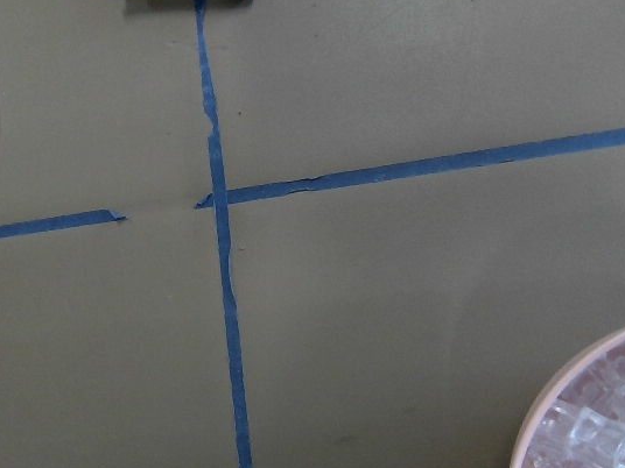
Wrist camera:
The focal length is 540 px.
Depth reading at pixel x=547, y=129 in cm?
34.1 cm.
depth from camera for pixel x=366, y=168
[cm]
36.1 cm.
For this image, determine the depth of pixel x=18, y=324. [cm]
40.3 cm.
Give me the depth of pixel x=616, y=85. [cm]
33.5 cm.
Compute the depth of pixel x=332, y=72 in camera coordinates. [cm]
36.9 cm.
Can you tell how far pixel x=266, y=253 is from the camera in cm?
37.0 cm.
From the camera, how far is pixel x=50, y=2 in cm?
41.6 cm.
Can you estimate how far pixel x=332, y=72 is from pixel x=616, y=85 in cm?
17.5 cm.
